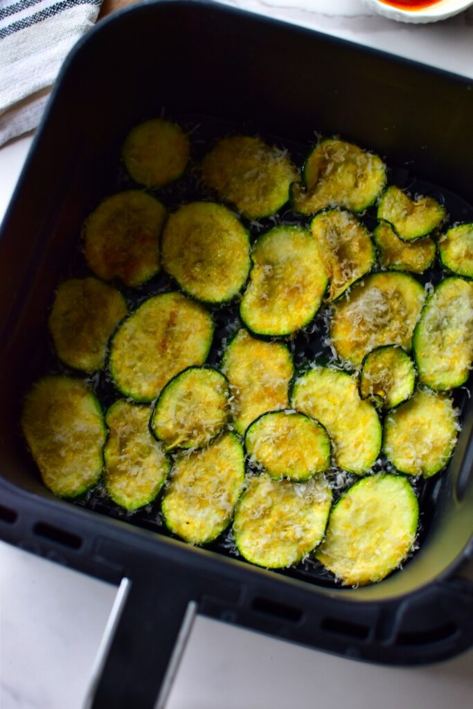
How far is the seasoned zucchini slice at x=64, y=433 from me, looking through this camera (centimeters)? 48.8 centimeters
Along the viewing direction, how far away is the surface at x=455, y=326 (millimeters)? 503 millimeters
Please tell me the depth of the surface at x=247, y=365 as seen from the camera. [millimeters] 507 millimeters
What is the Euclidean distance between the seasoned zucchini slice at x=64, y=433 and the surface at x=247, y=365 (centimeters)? 9.2 centimeters
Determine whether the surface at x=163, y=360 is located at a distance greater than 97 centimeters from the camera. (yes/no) no
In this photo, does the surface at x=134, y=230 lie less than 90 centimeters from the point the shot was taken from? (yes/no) yes
